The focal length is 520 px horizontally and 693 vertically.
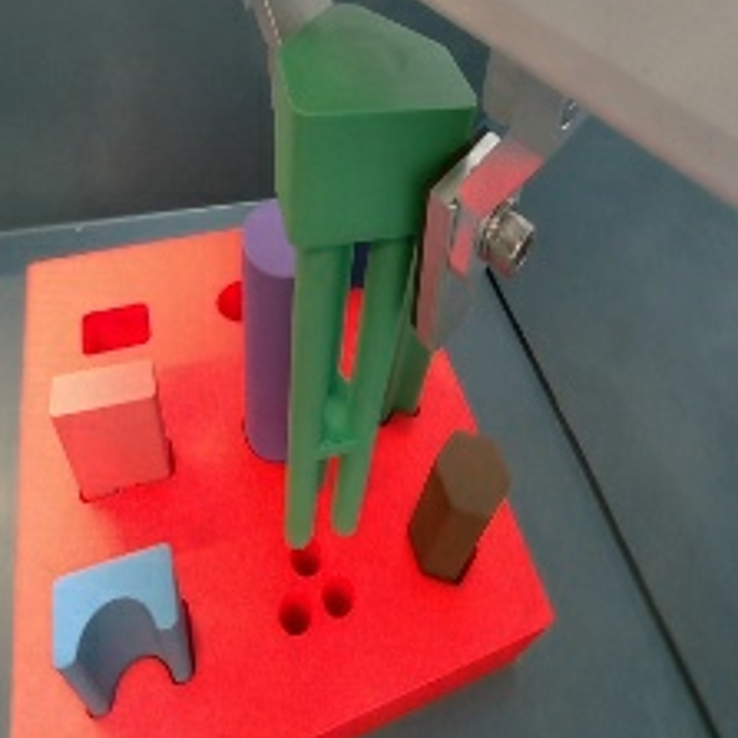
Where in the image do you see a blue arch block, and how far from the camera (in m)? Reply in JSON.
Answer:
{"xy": [127, 630], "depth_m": 0.191}

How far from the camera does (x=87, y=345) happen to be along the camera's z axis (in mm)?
290

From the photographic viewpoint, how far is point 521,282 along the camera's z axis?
16.13 inches

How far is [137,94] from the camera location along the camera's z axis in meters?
0.359

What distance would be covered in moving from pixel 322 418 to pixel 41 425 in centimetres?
16.4

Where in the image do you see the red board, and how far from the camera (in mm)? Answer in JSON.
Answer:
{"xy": [41, 299], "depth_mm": 284}

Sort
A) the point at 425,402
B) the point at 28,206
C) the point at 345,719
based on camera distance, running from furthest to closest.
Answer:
the point at 28,206
the point at 425,402
the point at 345,719

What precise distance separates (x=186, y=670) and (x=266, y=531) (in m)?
0.057

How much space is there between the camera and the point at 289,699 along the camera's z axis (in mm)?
214

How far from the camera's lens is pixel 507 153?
4.11 inches

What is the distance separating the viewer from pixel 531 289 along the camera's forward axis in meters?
0.403

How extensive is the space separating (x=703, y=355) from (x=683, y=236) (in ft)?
0.204

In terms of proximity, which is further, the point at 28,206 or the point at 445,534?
the point at 28,206

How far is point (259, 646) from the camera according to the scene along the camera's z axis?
0.221 m

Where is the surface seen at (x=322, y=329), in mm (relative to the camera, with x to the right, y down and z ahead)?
(-14, -9, 151)

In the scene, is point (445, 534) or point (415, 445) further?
point (415, 445)

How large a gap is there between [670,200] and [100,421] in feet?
1.179

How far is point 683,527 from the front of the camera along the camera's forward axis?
310 mm

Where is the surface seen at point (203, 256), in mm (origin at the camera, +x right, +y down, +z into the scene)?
(-104, -53, 321)

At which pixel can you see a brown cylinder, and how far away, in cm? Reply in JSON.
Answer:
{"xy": [455, 507], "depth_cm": 21.2}
